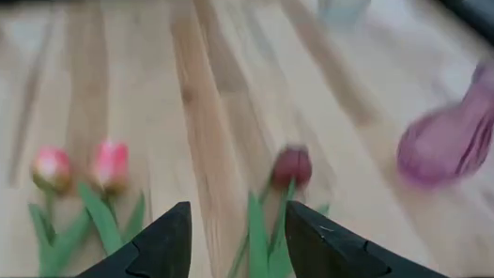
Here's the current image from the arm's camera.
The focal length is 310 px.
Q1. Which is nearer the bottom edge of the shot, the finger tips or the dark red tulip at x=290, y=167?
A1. The finger tips.

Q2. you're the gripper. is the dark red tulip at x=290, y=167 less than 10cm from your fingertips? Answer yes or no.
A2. No.

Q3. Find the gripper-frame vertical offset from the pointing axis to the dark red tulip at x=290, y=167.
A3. 4.4cm down.

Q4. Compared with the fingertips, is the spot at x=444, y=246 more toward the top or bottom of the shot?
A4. Bottom.

